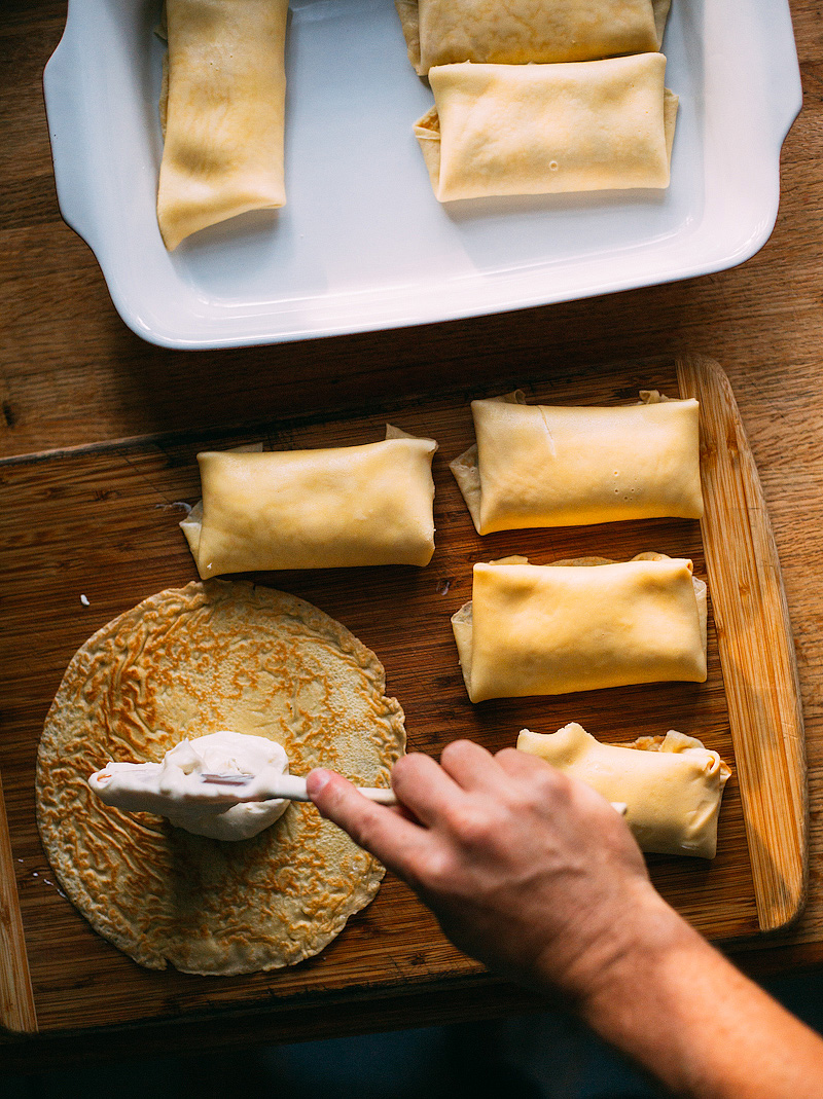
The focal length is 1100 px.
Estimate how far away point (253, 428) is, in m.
0.57
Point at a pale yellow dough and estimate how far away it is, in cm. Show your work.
Pixel: (549, 127)
Endpoints: (417, 137), (675, 118)
Span in pixels = sqrt((675 - 417)^2 + (137 - 118)^2) = 259 px
Real span ≈ 13.0 cm
Distance = focal length * real span / span in pixels = 1100 * 13.0 / 259 = 55.2 cm
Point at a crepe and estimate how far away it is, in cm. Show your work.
Pixel: (191, 699)
Endpoints: (185, 969), (244, 584)
Span in pixels = sqrt((244 - 185)^2 + (969 - 584)^2) = 389 px
Real span ≈ 19.9 cm
Distance = focal length * real span / span in pixels = 1100 * 19.9 / 389 = 56.3 cm
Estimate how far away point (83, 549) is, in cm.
56.8
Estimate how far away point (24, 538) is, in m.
0.57
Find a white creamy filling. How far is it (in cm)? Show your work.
Pixel: (189, 786)
Endpoints: (91, 786), (286, 771)
Span in pixels = sqrt((286 - 91)^2 + (786 - 771)^2) = 196 px
Real span ≈ 9.3 cm
Distance = focal length * real span / span in pixels = 1100 * 9.3 / 196 = 52.2 cm
